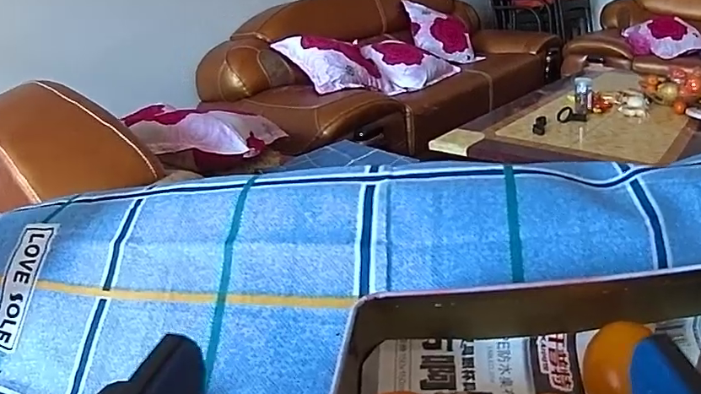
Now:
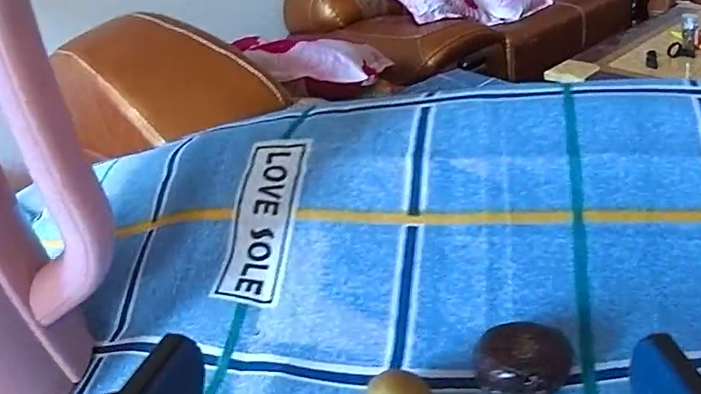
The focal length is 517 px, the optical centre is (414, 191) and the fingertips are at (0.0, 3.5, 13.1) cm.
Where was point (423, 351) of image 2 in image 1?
out of view
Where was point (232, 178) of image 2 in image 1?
[7, 252]
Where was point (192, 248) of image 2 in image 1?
out of view
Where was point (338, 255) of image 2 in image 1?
[52, 317]
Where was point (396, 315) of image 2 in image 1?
[77, 367]
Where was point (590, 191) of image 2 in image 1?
[237, 276]
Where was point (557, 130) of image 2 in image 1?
[225, 220]
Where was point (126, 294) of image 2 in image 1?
out of view
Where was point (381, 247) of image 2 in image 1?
[79, 314]
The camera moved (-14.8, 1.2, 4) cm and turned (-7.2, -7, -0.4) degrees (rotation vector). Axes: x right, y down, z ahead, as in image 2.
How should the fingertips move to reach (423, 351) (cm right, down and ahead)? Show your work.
In image 1: out of view, so can't triangulate
Depth ≈ 20.7 cm
Right of the camera ≈ 0.4 cm
Down from the camera ≈ 6.6 cm
From the fingertips = (right, down, depth) - fingertips = (0.4, 6.6, 20.7) - (0.0, 3.5, 13.1) = (0.4, 3.1, 7.6) cm
Would closing now pinch that exact spot? no
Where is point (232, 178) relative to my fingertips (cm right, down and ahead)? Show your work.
In image 1: (7, 252)
Lens distortion: too large to triangulate
Depth ≈ 27.3 cm
Right of the camera ≈ -10.0 cm
Down from the camera ≈ -0.7 cm
From the fingertips = (right, down, depth) - fingertips = (-10.0, -0.7, 27.3) - (0.0, 3.5, 13.1) = (-10.0, -4.2, 14.2) cm
Would closing now pinch that exact spot? no
